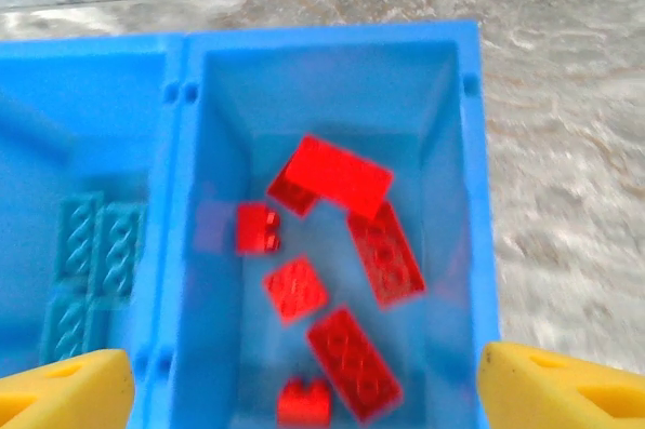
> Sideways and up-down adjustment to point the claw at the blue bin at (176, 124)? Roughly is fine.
Left: 64 mm; up: 17 mm
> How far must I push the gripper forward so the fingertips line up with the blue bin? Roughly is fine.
145 mm
